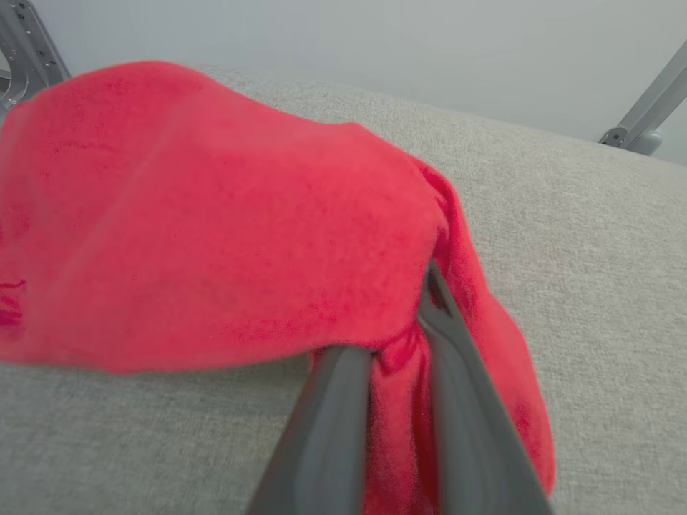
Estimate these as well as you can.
Q: At what distance from the camera does pixel [194, 387] appear?
(a) 3.0in
(b) 19.2in
(c) 5.5in
(d) 10.3in
A: c
Q: At what distance from the camera does pixel [640, 397] appear?
(a) 11.6in
(b) 23.7in
(c) 5.7in
A: c
Q: At what distance from the camera does pixel [590, 174] appear?
(a) 6.0in
(b) 9.3in
A: b
Q: At what distance from the camera does pixel [32, 480] appear?
(a) 4.9in
(b) 8.3in
A: a
Q: At what distance from the camera does pixel [500, 252] appear?
(a) 14.5in
(b) 7.2in
(c) 3.5in
A: b
Q: At what distance from the camera does pixel [551, 244] appear?
(a) 7.4in
(b) 11.7in
A: a
Q: how far pixel [551, 244] from pixel [250, 81]
(a) 4.9in
(b) 2.6in
(c) 1.4in
(d) 9.3in
A: d
